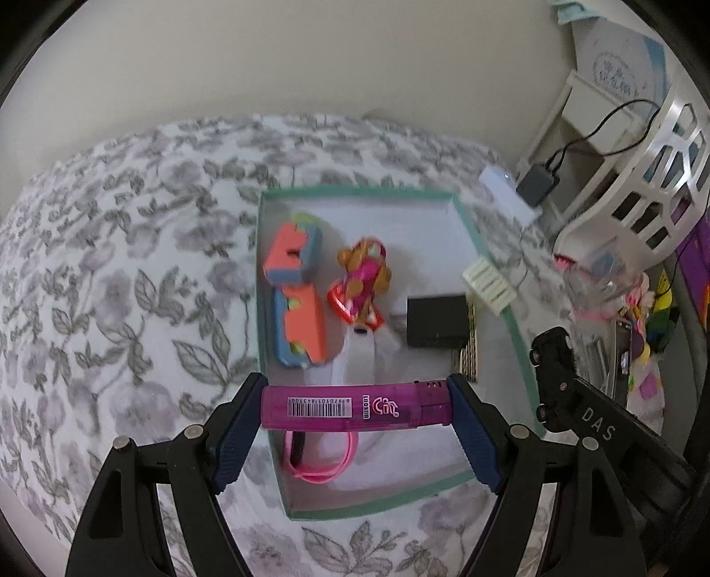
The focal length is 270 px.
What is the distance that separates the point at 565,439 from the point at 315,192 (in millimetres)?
392

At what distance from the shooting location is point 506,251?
314 mm

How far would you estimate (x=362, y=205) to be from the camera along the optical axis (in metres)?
0.29

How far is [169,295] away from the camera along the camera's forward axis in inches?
8.55

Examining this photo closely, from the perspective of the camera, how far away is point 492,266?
22.0 centimetres

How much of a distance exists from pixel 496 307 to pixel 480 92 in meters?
0.45

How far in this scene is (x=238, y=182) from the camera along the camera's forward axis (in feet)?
0.95

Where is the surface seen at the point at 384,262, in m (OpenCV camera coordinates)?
(0.025, -0.035, 0.219)

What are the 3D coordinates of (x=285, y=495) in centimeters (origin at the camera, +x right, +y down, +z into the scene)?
(-4.6, 12.7, 14.6)

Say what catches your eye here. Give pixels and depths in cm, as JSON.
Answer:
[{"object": "purple tube", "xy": [351, 407], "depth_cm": 10.2}]

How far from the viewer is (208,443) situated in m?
0.07

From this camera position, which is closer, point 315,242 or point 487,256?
point 315,242

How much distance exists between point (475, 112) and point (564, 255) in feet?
1.06

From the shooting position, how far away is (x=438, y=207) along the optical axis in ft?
1.03

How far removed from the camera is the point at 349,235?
27.4 cm

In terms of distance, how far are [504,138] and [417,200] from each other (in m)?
0.38

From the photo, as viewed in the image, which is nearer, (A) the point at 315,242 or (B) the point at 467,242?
(A) the point at 315,242

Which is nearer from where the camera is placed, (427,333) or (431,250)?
(427,333)
